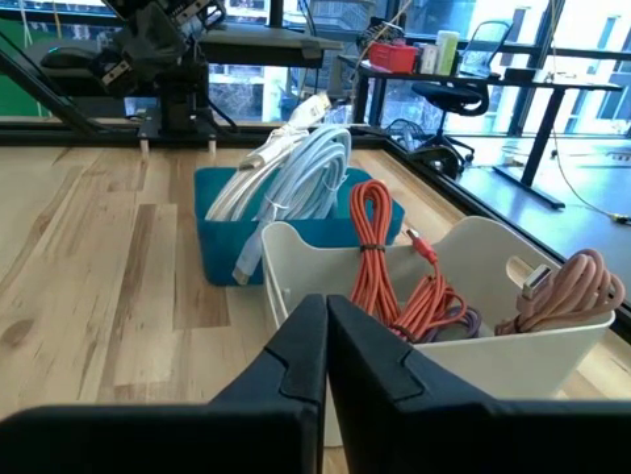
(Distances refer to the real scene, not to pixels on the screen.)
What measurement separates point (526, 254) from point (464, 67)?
2722mm

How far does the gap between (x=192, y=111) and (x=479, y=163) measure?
11.387ft

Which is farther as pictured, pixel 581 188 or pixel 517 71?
pixel 581 188

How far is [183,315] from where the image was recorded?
33.5 cm

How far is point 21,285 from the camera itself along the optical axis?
1.119ft

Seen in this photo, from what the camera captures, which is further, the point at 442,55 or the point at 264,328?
the point at 442,55

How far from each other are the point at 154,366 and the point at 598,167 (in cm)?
464.5

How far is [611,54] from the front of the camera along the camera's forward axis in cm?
443.0

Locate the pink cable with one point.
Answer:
[564,296]

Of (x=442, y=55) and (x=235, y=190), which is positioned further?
(x=442, y=55)

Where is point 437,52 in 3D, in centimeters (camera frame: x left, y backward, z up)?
(-67.1, -240.3, 102.7)

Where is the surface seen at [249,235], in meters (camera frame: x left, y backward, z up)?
(0.055, -0.345, 0.002)

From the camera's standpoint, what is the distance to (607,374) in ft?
1.083

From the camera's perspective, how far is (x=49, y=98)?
2.035ft

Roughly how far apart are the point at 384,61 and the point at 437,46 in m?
0.294

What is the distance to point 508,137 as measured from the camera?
14.552 feet

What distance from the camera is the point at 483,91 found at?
3.327 m

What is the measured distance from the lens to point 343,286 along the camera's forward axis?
1.148ft
